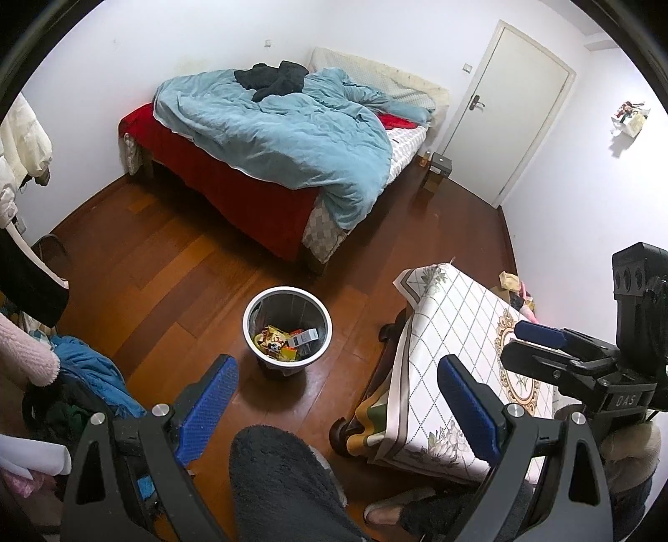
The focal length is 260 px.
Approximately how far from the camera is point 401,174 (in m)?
2.122

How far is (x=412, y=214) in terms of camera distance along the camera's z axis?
5.689 ft

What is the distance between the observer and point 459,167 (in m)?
2.375

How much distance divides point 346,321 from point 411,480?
70.3 cm

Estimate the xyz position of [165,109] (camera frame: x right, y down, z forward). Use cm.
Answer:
(-86.9, -88.4, 85.4)

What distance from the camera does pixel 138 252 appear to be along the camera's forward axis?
3.124 ft

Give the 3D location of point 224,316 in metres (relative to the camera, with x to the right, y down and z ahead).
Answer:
(-0.431, 0.127, 0.918)

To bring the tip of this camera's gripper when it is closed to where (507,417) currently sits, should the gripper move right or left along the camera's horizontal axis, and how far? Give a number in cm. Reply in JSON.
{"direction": "right", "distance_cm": 6.1}

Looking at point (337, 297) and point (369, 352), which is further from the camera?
point (337, 297)

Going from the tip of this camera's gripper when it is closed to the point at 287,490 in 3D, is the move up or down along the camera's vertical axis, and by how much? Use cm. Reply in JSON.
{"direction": "down", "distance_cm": 26.2}

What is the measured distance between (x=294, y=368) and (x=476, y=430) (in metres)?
0.613

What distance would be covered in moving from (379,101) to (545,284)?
5.814ft

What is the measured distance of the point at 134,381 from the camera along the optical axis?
646 mm

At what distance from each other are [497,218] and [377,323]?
2177 mm

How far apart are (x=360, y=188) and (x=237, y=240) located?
68.3cm

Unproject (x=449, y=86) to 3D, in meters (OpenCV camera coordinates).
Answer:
(1.129, -1.958, 1.797)

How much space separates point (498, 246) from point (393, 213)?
108.5 centimetres

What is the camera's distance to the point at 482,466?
0.390 metres

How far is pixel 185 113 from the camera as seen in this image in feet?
2.686

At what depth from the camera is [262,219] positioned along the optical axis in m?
0.985

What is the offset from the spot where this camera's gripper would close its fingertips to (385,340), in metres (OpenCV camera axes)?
(0.205, 0.202, 0.904)

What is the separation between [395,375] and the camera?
53.4 cm

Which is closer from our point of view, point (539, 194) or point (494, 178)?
point (539, 194)

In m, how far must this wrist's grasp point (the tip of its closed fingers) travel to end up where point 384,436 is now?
0.391

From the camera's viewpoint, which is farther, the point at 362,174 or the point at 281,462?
the point at 362,174

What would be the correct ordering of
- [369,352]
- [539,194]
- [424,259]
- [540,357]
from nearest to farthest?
[540,357] < [369,352] < [424,259] < [539,194]

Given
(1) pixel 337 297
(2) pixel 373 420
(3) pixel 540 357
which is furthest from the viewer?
(1) pixel 337 297
